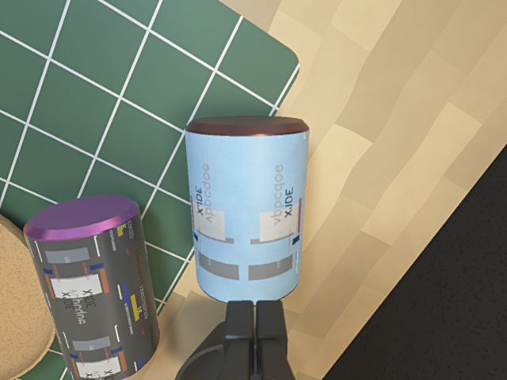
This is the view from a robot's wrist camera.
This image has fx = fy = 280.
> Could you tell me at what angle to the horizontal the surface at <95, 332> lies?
roughly 14 deg
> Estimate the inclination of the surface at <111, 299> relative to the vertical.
roughly 55 deg
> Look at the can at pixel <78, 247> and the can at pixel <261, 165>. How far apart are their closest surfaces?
roughly 3.6 cm
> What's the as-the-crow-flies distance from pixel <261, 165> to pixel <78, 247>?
roughly 11.4 cm
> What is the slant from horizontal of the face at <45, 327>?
roughly 28 deg
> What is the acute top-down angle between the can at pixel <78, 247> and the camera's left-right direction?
roughly 89 deg
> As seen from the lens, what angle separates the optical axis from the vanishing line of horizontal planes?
roughly 71 deg
